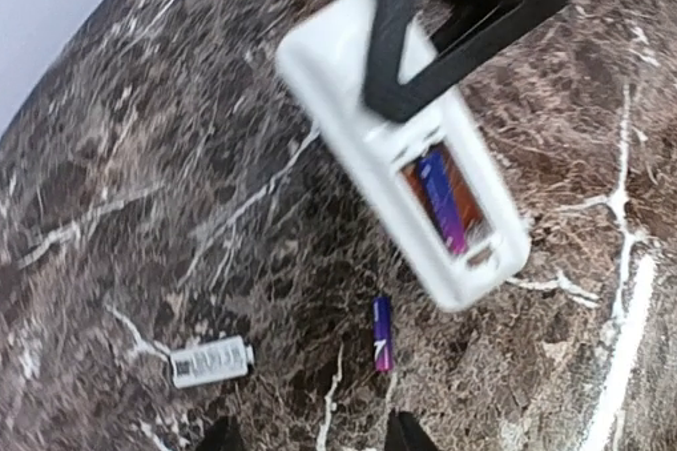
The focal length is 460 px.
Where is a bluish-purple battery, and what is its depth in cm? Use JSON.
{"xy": [382, 303], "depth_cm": 25.4}
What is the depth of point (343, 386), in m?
0.248
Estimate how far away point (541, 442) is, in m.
0.201
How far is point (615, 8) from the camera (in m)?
0.306
